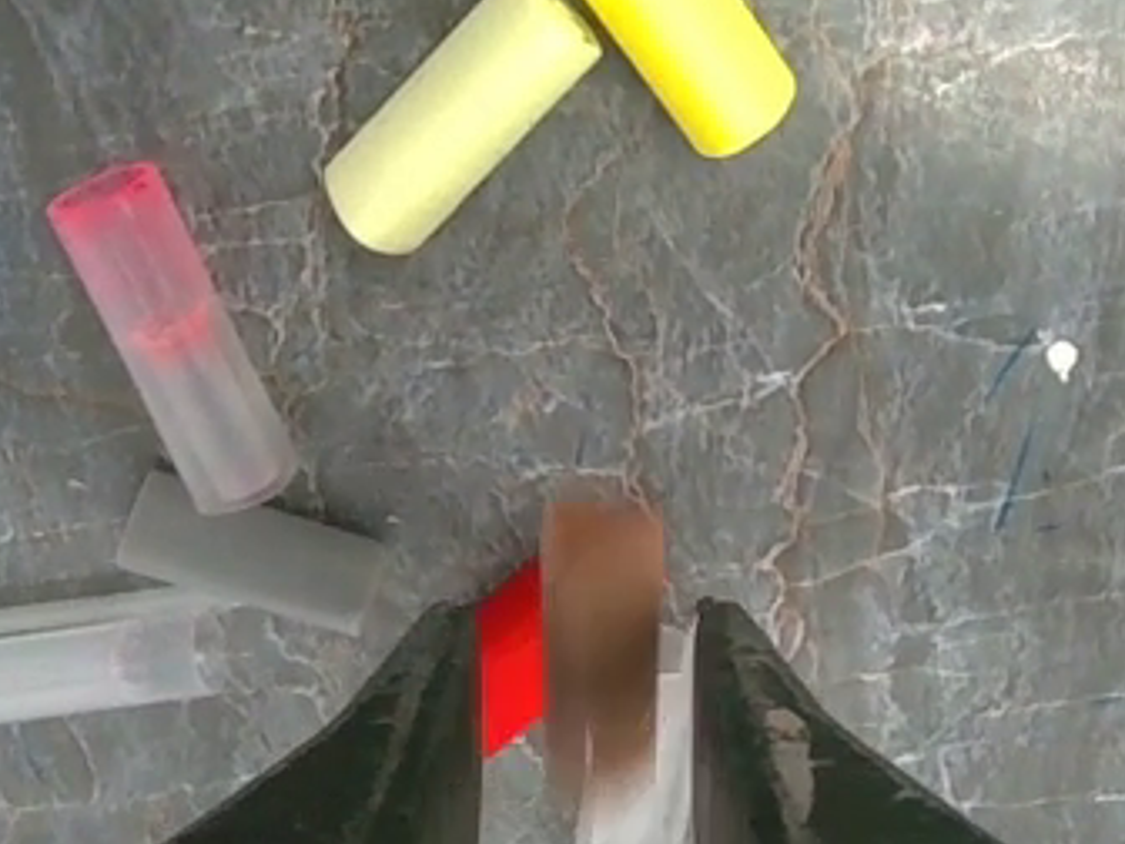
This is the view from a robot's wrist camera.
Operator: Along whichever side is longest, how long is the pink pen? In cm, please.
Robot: 4.1cm
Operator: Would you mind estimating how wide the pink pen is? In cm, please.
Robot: 1.2cm
